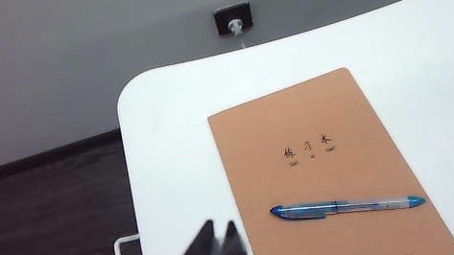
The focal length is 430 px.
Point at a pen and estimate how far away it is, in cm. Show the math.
Position in the image: (298, 211)
Edge pixels: (274, 213), (425, 201)
Span in pixels = √((425 − 274)² + (213 − 201)²) = 151 px
Real span ≈ 15.2 cm
Distance = focal length × real span ÷ span in pixels = 430 × 15.2 ÷ 151 = 43.3 cm
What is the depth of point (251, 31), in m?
1.111
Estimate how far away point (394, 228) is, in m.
0.425
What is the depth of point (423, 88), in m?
0.517
